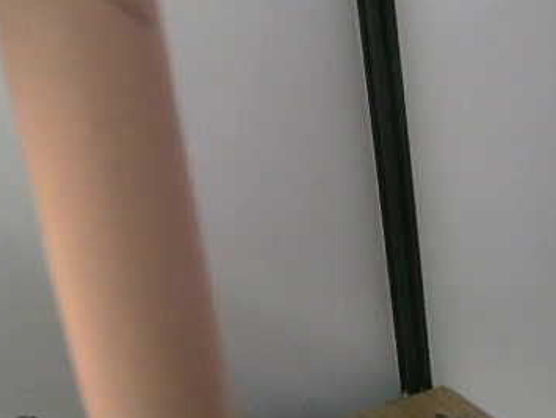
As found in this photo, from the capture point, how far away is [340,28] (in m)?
0.671

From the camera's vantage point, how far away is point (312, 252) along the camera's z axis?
2.302 ft

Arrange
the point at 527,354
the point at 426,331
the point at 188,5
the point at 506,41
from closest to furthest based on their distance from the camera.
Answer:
1. the point at 506,41
2. the point at 527,354
3. the point at 188,5
4. the point at 426,331

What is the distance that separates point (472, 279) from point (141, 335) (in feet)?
1.970

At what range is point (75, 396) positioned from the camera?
632mm

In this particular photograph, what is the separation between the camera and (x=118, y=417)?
0.071 meters

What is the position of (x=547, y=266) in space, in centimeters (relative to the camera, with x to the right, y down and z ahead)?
(22.4, 4.9, 52.3)

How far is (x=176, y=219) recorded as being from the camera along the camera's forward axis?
0.224 feet

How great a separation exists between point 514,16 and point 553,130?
0.317ft

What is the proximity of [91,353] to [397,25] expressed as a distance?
64.4cm

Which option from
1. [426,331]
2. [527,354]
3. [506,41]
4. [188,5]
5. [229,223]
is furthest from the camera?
[426,331]

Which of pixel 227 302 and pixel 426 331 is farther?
pixel 426 331

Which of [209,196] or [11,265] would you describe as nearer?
[11,265]

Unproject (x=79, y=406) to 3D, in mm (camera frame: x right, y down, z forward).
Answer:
(-214, 213, 634)

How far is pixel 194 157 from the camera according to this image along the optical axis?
0.637 meters

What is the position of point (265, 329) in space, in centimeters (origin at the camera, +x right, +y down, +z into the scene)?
(-1.5, 13.8, 69.7)

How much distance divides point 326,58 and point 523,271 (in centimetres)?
29.7

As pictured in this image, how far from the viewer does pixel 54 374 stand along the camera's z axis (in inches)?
24.41

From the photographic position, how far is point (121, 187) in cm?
6.4

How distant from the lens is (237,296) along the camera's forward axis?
0.678m

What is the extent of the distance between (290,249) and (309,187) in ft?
0.240

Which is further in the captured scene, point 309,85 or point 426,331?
point 426,331
